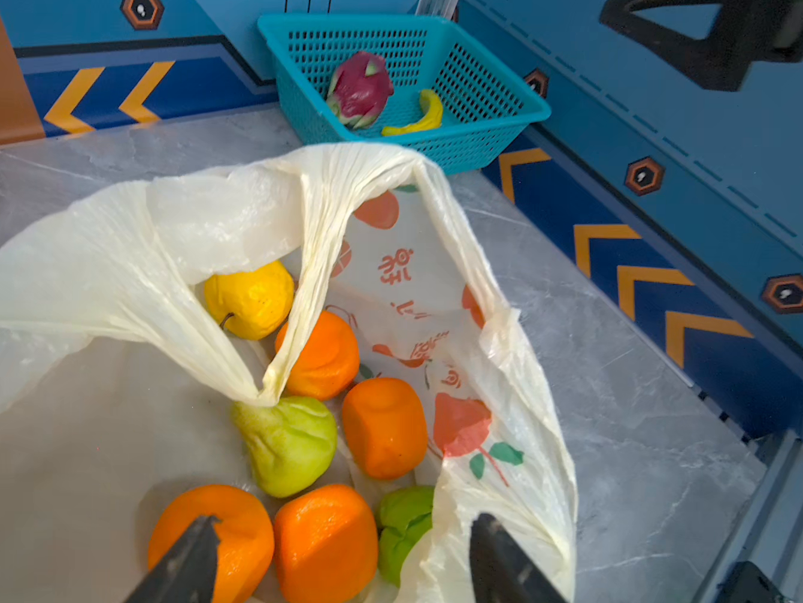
**Question:** If the arm swaps the places of the green-yellow fruit near (405, 507) and the yellow lemon-like fruit near (249, 295), which way does the green-yellow fruit near (405, 507) travel in the image, left or right?
**Answer:** left

**Question:** If the picture were rotated 270 degrees clockwise, would the yellow lemon-like fruit near (249, 295) appear below or above the green-yellow fruit near (405, 507)?
**Answer:** below

